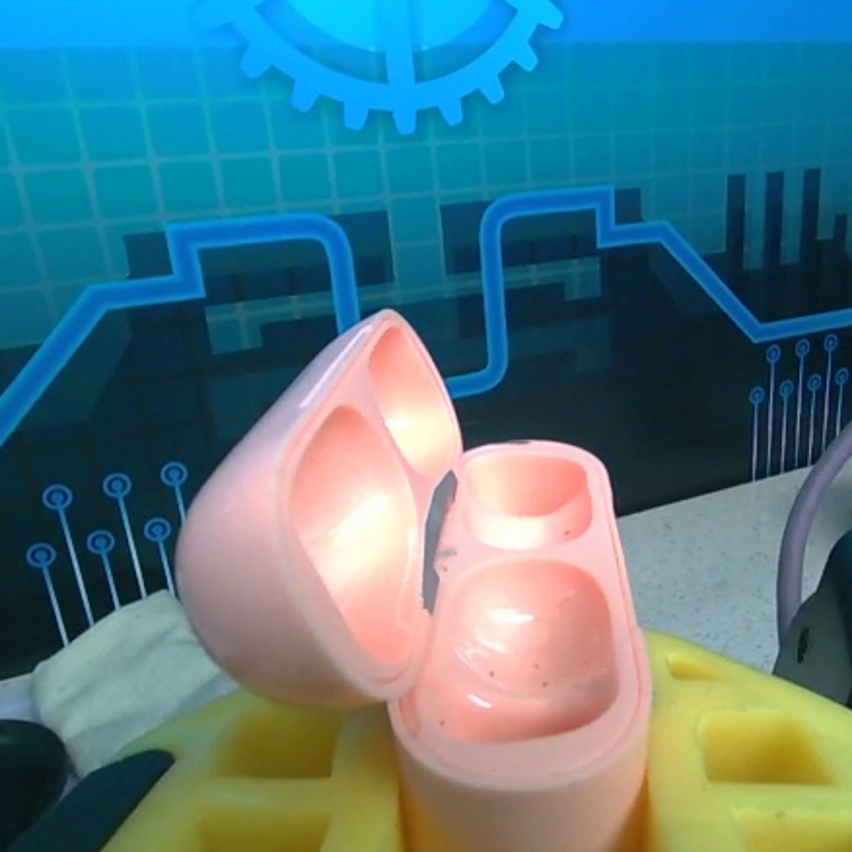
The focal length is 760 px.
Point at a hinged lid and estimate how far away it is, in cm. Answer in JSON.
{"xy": [333, 491], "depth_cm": 6.6}
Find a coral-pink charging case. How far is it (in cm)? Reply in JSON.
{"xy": [514, 685], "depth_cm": 6.5}
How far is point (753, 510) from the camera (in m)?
0.695
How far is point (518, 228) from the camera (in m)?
0.594
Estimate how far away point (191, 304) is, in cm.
51.3
